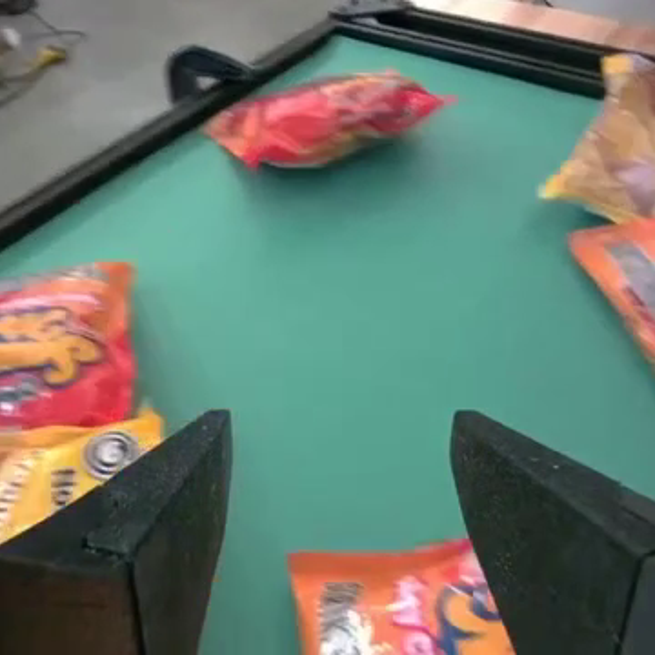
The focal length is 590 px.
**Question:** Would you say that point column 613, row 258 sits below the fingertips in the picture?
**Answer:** No.

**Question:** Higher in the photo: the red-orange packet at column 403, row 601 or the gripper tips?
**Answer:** The gripper tips.

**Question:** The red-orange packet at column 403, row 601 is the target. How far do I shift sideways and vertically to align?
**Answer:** 2.7 centimetres to the right, 9.3 centimetres down.

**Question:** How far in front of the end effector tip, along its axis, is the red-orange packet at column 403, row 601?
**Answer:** Approximately 5.5 centimetres.

